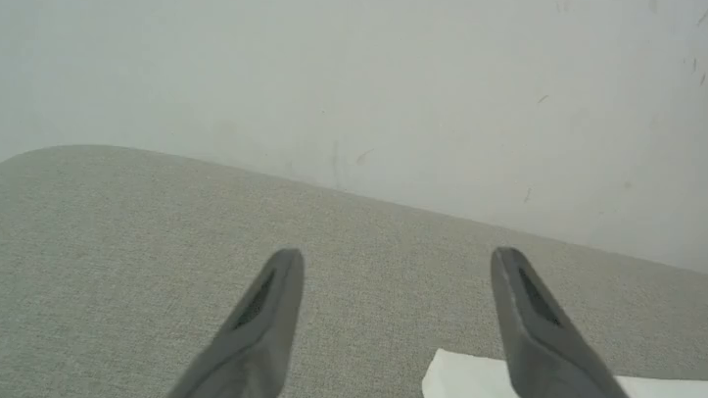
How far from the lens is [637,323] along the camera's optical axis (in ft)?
1.140

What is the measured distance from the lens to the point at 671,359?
0.315 metres

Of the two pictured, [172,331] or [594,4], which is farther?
[594,4]

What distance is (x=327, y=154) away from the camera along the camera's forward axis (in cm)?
60.7

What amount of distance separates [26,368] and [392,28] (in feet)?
1.426

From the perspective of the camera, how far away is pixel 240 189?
1.484 ft

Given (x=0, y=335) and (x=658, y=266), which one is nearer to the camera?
(x=0, y=335)

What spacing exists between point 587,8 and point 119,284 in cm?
50.5

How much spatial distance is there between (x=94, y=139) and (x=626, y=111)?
0.645m

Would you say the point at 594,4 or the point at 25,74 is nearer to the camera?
the point at 594,4

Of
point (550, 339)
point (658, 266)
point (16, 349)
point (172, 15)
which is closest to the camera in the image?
point (550, 339)

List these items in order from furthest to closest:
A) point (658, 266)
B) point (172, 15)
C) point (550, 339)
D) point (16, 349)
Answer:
point (172, 15), point (658, 266), point (16, 349), point (550, 339)

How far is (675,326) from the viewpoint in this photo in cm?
35.3

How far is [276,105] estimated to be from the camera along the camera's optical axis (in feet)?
1.918

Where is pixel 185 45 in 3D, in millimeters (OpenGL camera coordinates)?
(-187, 172, -563)

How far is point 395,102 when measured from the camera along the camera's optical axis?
566 millimetres

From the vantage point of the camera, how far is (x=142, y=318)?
29.8 centimetres

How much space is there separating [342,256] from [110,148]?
0.277 m

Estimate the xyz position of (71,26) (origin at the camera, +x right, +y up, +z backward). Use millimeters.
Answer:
(-311, 191, -566)

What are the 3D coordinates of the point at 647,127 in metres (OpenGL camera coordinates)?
(0.355, 0.086, -0.545)

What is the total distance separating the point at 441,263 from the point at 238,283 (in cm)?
15.0

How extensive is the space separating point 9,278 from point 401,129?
1.306 feet

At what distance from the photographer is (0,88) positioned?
1.989 feet
